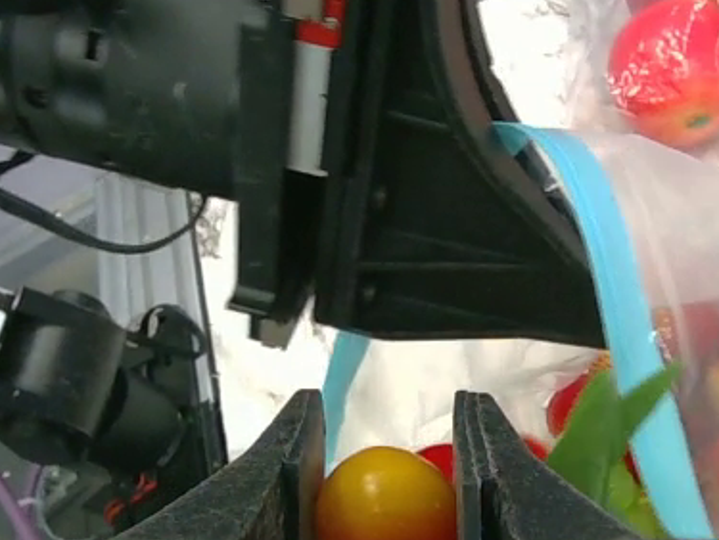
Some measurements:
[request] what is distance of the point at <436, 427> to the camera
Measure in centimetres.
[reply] 43.3 centimetres
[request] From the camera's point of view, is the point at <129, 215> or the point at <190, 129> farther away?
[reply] the point at <129, 215>
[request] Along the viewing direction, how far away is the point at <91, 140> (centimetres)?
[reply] 18.1 centimetres
